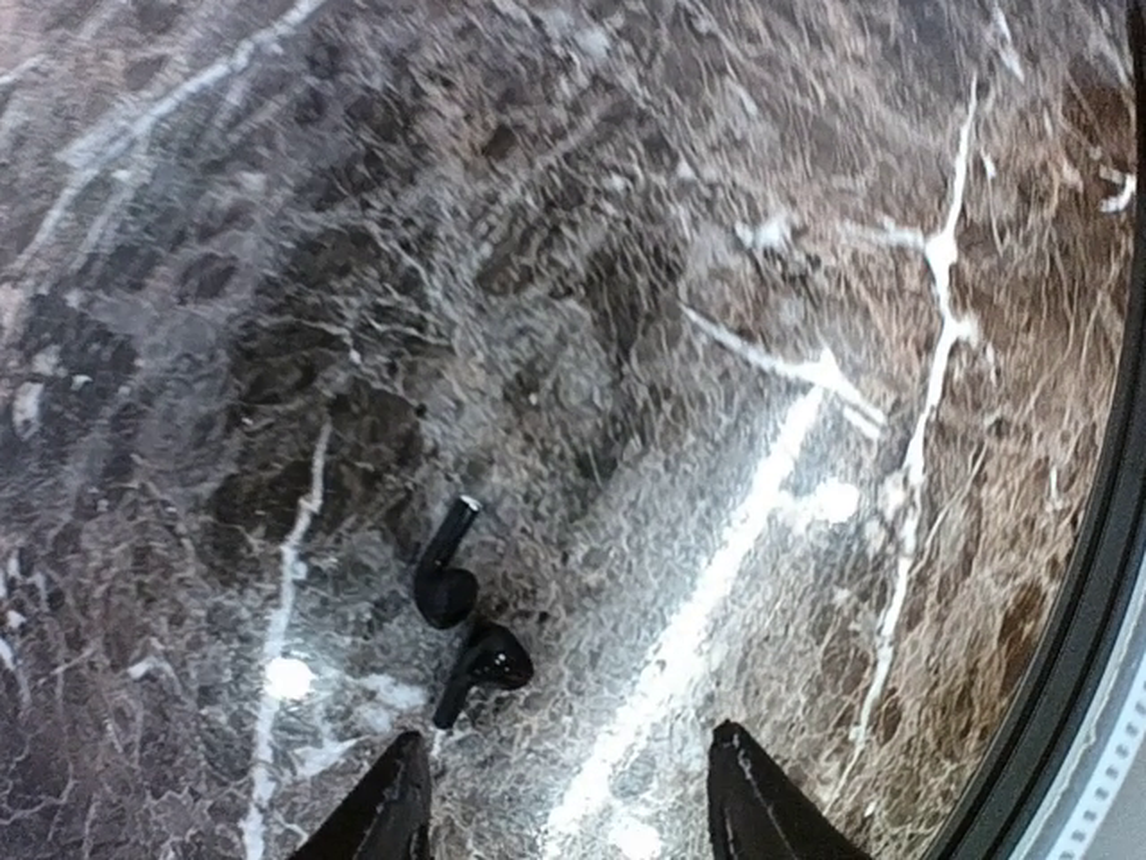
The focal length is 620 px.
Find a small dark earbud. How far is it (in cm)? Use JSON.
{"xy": [443, 590], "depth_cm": 13.2}
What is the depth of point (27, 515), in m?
0.13
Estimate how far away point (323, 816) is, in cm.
13.6
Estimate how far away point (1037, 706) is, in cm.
16.8
